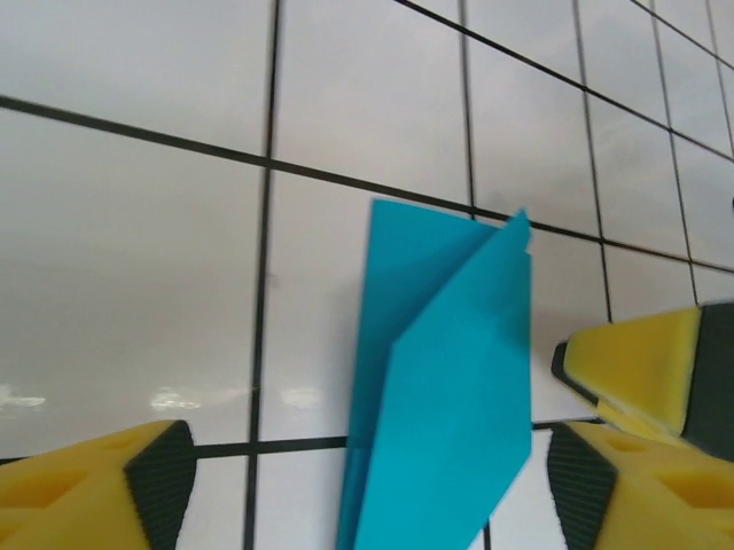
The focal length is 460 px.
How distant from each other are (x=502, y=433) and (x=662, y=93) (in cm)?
29.7

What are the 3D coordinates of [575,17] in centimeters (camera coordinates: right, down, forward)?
(13.8, -17.0, 29.4)

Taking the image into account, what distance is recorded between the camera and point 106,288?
134 mm

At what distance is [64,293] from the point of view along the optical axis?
129 mm

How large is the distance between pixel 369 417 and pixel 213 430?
0.056m

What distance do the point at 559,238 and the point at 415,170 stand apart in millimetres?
96

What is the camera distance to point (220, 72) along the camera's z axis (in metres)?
0.165

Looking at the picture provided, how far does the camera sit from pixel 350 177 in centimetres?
18.5

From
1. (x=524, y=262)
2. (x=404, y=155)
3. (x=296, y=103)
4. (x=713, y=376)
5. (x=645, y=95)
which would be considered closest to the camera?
(x=713, y=376)

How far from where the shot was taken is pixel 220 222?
6.10 inches

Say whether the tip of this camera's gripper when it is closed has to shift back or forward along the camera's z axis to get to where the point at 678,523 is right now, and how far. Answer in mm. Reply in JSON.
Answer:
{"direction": "back", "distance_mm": 36}

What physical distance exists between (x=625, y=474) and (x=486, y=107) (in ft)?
0.673

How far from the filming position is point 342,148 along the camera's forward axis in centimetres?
18.5

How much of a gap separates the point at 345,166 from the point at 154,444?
132 millimetres

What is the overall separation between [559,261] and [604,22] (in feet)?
0.640

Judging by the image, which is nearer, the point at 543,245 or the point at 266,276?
the point at 266,276

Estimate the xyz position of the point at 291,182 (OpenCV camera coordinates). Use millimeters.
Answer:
(-28, -36, 171)

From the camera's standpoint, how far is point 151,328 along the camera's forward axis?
5.46 inches

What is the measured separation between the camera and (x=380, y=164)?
7.61 inches

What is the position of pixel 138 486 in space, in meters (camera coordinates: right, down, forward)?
(-0.038, 0.035, 0.075)

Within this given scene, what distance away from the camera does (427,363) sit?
0.583ft

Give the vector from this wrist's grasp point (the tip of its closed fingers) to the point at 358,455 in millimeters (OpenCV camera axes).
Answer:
(-4, 30, 70)

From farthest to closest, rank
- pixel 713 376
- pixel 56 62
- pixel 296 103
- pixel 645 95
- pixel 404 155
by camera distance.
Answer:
pixel 645 95 > pixel 404 155 > pixel 296 103 > pixel 56 62 > pixel 713 376

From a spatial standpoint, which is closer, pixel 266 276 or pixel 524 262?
pixel 266 276

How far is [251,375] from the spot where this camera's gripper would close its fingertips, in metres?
0.069

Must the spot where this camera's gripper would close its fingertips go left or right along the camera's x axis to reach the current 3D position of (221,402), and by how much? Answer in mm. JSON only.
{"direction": "left", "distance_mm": 47}

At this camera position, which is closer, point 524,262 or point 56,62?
point 56,62
